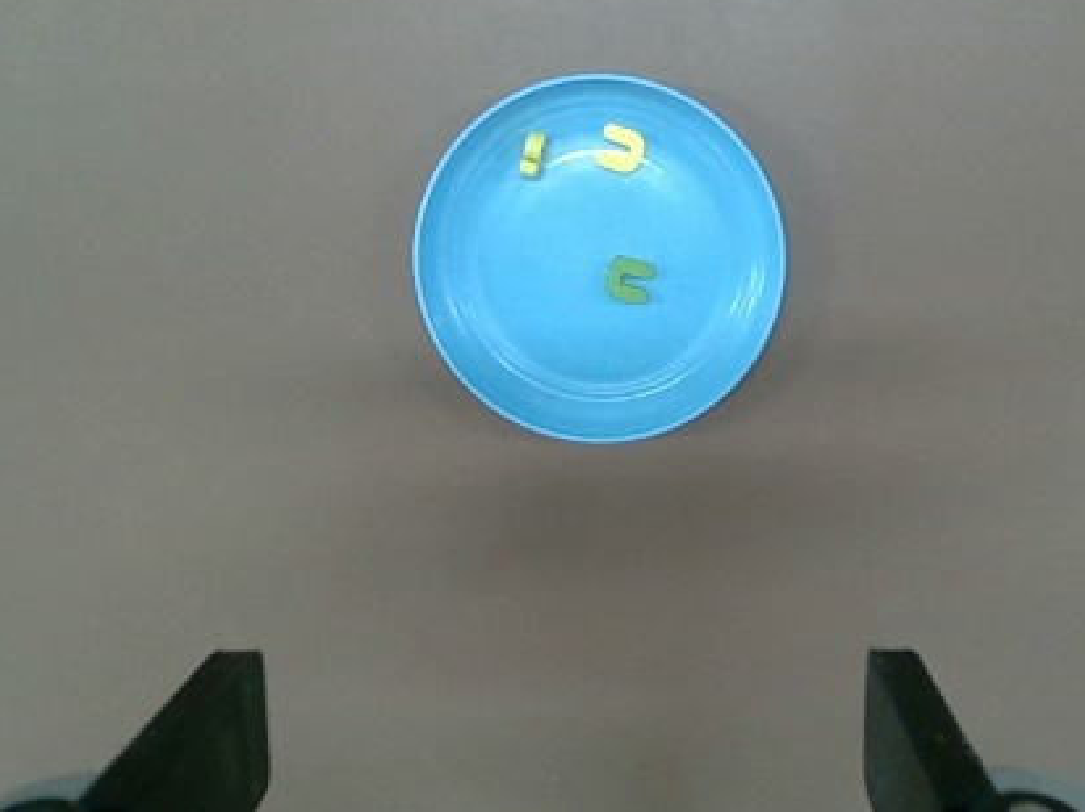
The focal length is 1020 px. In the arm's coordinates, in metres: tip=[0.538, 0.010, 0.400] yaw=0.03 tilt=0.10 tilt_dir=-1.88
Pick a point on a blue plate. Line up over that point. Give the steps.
Blue plate: pixel (600, 277)
Spot straight below the gripper: (637, 269)
Error right in the image ≈ -0.021 m
Error up in the image ≈ -0.004 m
Image right, in the arm's axes = (cos(yaw), sin(yaw)) = (cos(0.03), sin(0.03)) = (1.000, 0.030)
Image up, in the arm's axes = (-sin(yaw), cos(yaw)) = (-0.030, 1.000)
Move = error right · image right + error up · image up = -0.021 · (1.000, 0.030) + (-0.004) · (-0.030, 1.000) = (-0.021, -0.005) m
New position = tip + move = (0.538, 0.010) + (-0.021, -0.005) = (0.517, 0.005) m
Length of the move = √((-0.021)² + (-0.005)²) = 0.022 m
Lined up before moving (within 0.02 m)? 0.022 ≥ 0.02, so no
